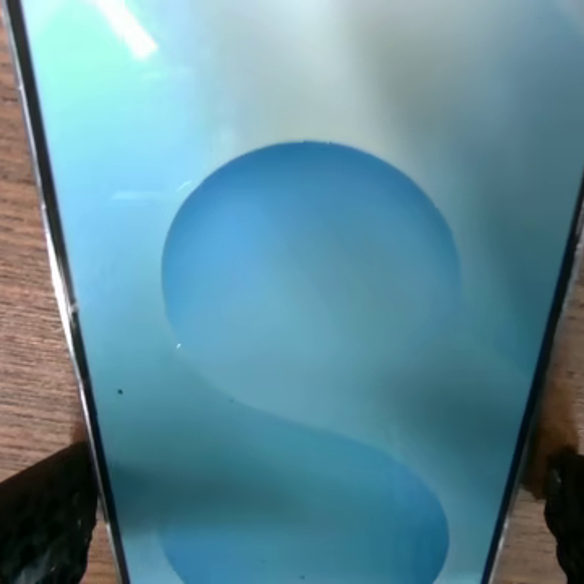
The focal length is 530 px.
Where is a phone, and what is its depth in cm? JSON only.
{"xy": [320, 159], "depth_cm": 6.8}
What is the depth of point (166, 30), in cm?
6.2
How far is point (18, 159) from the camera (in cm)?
7.5
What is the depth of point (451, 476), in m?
0.09
